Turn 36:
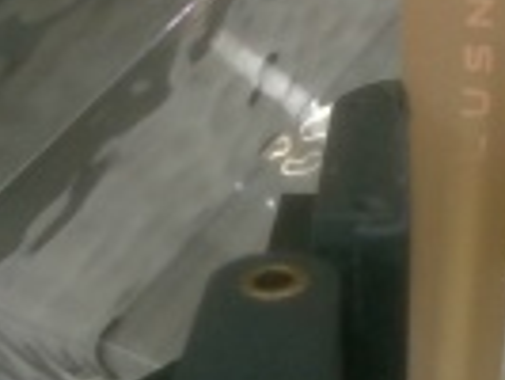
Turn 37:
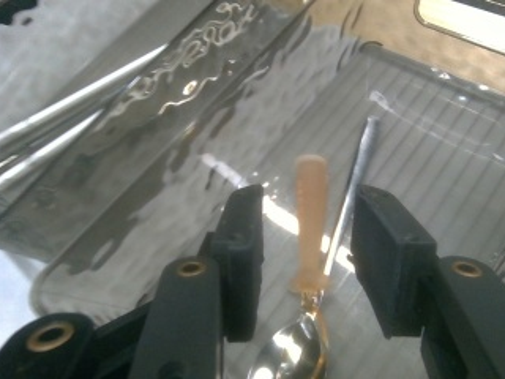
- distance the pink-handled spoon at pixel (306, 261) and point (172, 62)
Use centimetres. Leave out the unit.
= 13.4
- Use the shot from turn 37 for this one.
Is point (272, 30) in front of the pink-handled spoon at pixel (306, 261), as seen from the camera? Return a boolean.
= False
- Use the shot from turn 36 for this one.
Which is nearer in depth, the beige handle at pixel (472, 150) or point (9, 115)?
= beige handle at pixel (472, 150)
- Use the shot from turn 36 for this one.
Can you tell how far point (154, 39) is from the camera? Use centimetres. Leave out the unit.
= 19.4
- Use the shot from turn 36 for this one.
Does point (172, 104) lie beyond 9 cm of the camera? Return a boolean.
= True
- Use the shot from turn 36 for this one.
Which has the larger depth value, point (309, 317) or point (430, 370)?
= point (430, 370)
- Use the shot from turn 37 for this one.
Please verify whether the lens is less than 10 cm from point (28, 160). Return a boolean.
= False
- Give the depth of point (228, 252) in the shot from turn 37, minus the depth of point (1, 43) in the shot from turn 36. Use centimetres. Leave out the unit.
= -14.6
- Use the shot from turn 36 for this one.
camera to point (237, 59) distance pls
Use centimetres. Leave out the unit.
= 21.9
